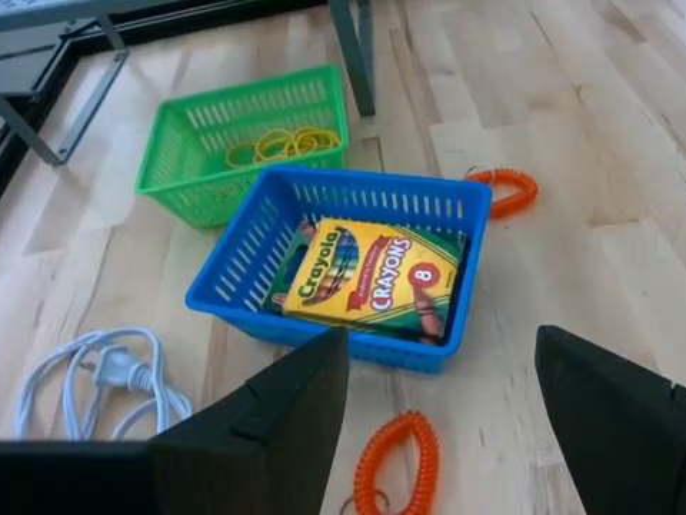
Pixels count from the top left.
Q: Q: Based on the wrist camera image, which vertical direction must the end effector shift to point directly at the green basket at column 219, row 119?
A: up
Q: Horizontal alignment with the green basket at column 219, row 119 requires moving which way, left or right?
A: left
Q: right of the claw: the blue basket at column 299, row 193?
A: no
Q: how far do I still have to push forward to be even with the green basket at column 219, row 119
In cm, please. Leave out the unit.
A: 31.4
